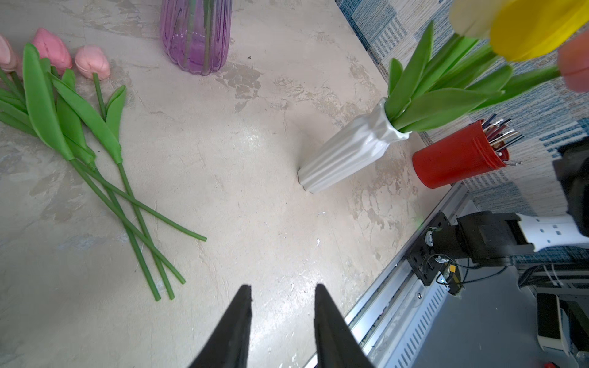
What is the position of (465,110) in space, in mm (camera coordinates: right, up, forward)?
(146, 51, 166)

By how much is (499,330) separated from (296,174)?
585mm

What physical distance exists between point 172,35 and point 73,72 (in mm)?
133

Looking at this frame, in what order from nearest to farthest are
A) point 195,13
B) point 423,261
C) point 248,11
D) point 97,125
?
point 97,125
point 195,13
point 423,261
point 248,11

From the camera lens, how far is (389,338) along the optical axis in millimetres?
342

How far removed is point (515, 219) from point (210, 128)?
1.762 feet

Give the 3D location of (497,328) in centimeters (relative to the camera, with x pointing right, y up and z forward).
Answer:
(48.5, -32.2, 47.0)

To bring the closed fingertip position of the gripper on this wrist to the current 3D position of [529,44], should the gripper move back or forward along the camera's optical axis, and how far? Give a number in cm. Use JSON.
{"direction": "forward", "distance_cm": 2.0}

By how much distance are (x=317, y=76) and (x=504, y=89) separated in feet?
1.342

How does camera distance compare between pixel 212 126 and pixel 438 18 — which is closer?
pixel 212 126

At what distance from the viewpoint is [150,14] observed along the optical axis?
363mm

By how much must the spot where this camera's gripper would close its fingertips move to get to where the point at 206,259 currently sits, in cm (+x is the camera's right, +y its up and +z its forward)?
(-10.1, -4.8, 17.1)

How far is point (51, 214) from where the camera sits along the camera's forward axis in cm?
21.8

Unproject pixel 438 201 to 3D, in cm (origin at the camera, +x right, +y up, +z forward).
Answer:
(41.5, -5.8, 55.5)

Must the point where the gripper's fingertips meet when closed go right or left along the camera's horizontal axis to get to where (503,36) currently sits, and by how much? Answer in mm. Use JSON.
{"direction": "right", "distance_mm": 129}

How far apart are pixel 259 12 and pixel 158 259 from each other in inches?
21.58

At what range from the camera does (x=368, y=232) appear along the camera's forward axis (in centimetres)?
40.6

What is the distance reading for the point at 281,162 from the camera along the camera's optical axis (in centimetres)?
37.2

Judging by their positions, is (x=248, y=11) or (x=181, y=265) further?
(x=248, y=11)

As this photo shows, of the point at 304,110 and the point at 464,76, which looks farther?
the point at 304,110

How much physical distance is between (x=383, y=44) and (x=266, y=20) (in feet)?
1.442

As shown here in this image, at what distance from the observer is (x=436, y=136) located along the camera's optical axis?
674 mm

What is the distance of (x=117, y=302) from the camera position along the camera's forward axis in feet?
0.710

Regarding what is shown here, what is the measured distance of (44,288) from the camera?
7.78 inches

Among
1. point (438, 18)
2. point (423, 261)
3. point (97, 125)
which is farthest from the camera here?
point (438, 18)

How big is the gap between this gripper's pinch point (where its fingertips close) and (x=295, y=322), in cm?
23.5

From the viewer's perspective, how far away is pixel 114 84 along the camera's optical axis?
0.294m
